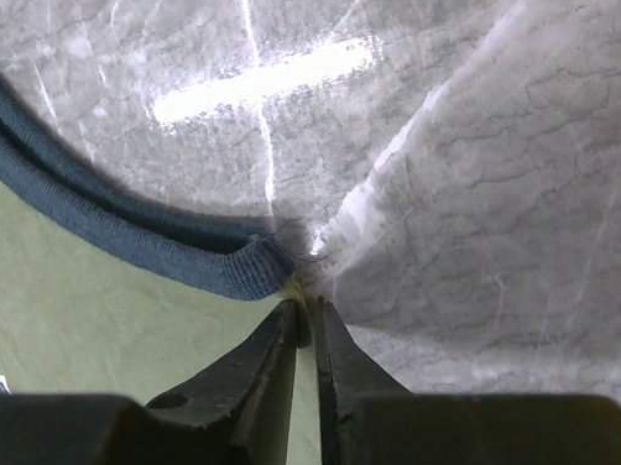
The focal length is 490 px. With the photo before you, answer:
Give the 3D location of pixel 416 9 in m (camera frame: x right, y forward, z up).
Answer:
(0.024, 0.113, 0.051)

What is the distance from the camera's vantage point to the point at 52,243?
18.1cm

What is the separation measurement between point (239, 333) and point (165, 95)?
3.16 inches

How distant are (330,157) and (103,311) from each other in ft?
0.37

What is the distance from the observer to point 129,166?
157mm

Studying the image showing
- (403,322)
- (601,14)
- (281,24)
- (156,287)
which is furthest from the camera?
(156,287)

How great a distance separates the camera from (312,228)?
0.14 meters

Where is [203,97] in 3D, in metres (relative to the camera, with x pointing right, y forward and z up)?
(-0.030, 0.139, 0.038)

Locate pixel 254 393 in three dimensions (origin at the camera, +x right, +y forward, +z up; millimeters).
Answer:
(-11, 92, -31)

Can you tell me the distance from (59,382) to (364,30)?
193 mm

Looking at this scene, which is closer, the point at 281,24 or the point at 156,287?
the point at 281,24

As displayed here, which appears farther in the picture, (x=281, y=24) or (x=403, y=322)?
(x=403, y=322)

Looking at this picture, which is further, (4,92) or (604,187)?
(4,92)

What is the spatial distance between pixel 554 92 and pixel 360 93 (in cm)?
4.5

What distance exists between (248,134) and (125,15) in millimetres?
47

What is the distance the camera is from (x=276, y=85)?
13.1cm

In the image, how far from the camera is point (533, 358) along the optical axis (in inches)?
5.32

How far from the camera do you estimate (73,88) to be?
0.15 m

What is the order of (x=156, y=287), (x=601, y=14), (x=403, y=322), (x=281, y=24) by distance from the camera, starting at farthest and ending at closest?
(x=156, y=287) > (x=403, y=322) > (x=281, y=24) > (x=601, y=14)

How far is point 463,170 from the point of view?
0.12 meters

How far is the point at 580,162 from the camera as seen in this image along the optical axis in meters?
0.11

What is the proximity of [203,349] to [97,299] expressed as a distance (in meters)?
0.05

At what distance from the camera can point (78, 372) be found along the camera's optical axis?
0.21 meters
